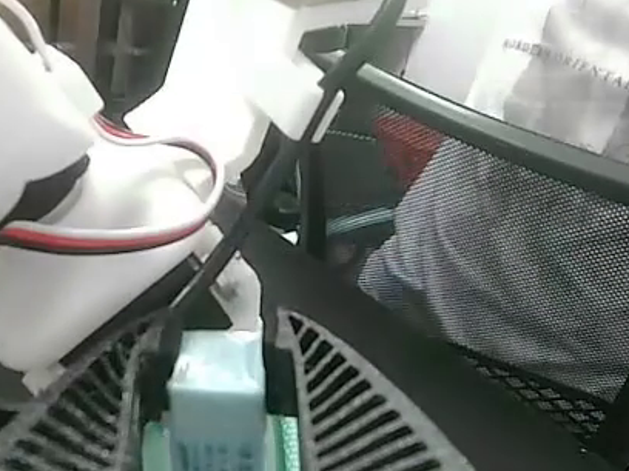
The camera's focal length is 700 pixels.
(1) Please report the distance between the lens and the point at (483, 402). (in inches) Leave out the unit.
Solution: 19.8
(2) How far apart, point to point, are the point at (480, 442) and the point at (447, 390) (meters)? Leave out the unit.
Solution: 0.050
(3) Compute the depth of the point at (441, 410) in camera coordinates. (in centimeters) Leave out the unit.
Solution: 48.6
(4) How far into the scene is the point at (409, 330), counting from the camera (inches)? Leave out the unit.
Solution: 22.2
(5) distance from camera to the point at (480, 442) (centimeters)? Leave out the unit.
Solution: 46.6
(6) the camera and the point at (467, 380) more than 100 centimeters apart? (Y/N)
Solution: N
